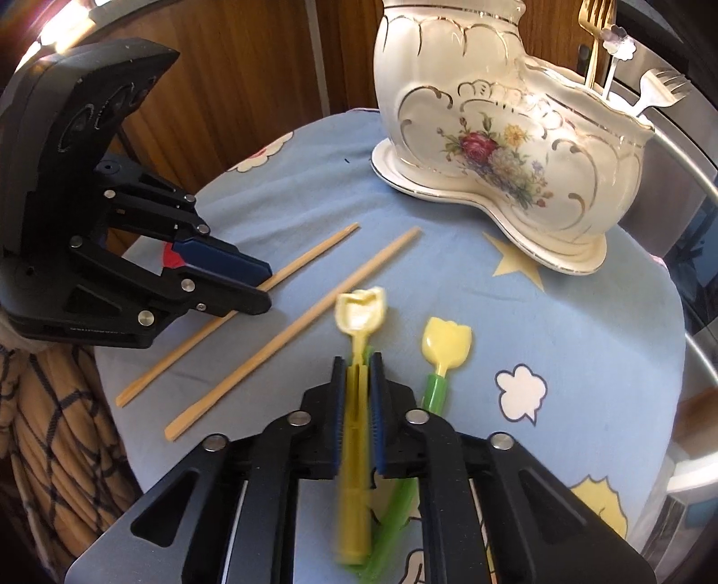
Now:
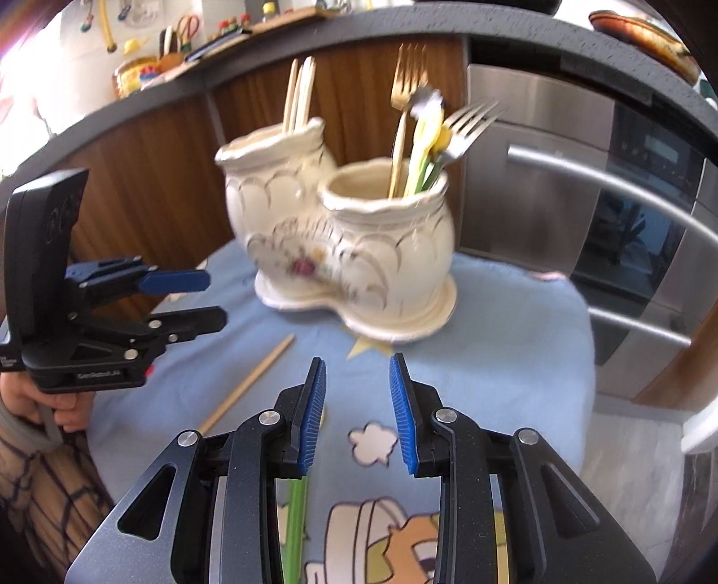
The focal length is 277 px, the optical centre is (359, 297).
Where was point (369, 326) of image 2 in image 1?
[533, 244]
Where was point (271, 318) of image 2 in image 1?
[390, 205]
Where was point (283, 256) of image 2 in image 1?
[457, 123]
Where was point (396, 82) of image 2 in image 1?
[584, 7]
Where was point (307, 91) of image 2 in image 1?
out of view
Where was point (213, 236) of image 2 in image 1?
[287, 121]
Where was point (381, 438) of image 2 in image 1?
[531, 387]
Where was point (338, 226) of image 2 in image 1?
[555, 111]
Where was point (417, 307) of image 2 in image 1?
[590, 238]
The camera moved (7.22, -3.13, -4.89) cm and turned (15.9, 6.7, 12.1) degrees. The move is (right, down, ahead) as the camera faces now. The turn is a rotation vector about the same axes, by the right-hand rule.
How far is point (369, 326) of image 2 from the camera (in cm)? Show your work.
Same point in image 1: (533, 244)
Lens distortion: too large to triangulate
Depth by eye ~ 20.0 cm
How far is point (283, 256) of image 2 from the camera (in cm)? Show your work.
Same point in image 1: (457, 123)
Lens distortion: too large to triangulate
Depth by eye ~ 18.9 cm
